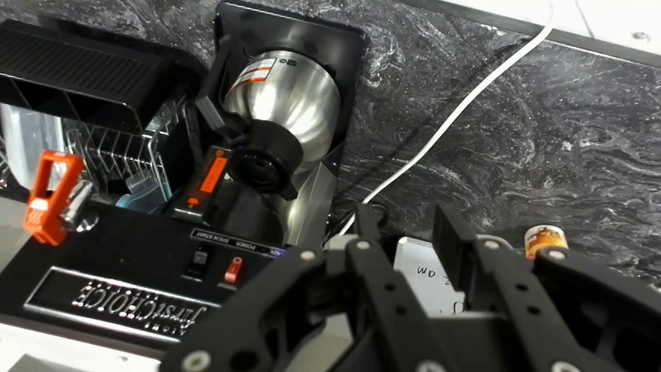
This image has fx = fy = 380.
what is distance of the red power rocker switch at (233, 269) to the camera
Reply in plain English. The red power rocker switch at (233, 269) lies at roughly 30.2 centimeters from the camera.
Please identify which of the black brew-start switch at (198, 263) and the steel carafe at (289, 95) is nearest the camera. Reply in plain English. When the black brew-start switch at (198, 263) and the steel carafe at (289, 95) are compared by distance to the camera, the closer is the black brew-start switch.
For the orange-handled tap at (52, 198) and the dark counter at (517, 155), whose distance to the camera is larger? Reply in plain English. Between the dark counter at (517, 155) and the orange-handled tap at (52, 198), the one that lies farther from the camera is the dark counter.
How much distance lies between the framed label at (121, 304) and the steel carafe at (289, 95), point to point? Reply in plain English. The framed label at (121, 304) and the steel carafe at (289, 95) sit about 33.0 centimeters from each other.
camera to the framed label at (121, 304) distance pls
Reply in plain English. The z-distance from the camera to the framed label at (121, 304) is 27.0 centimeters.
